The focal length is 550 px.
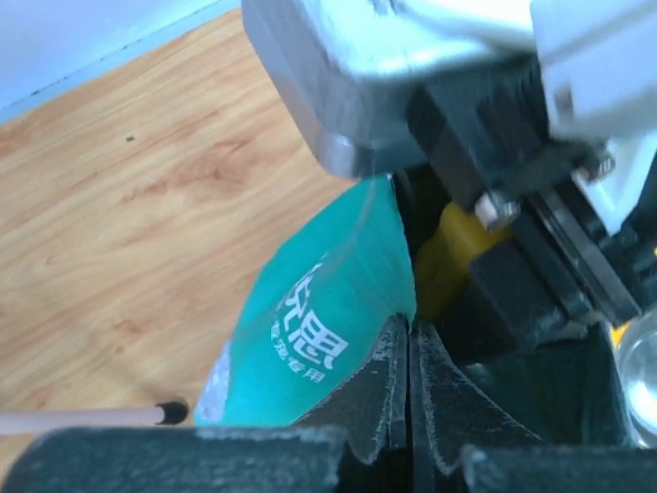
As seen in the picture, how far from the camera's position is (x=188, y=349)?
49.9 cm

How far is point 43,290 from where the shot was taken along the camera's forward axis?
527 millimetres

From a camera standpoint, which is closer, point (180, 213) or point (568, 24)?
point (568, 24)

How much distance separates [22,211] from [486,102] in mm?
568

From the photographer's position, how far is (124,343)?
1.661ft

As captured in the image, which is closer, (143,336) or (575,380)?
(575,380)

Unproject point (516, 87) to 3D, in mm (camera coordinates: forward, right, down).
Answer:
(65, 23, -20)

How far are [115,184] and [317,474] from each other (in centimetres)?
55.6

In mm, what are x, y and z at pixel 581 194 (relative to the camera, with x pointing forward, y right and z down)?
(105, 51, -11)

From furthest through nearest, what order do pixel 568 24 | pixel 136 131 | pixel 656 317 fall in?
1. pixel 136 131
2. pixel 656 317
3. pixel 568 24

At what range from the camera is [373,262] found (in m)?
0.161

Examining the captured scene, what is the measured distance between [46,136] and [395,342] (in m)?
0.543

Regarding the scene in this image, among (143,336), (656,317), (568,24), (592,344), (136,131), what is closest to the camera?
(568,24)

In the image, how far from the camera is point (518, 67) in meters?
0.068

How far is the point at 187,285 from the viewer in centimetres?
51.5

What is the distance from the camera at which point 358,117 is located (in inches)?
2.81

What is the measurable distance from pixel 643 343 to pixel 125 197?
1.605 feet

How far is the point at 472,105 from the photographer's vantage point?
0.221ft

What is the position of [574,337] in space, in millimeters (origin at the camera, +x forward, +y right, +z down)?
(148, 71, 26)

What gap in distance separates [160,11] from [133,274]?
0.880 feet

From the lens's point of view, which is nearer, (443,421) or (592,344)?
(443,421)

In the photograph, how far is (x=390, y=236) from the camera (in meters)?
0.155

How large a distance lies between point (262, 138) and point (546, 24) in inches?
19.66
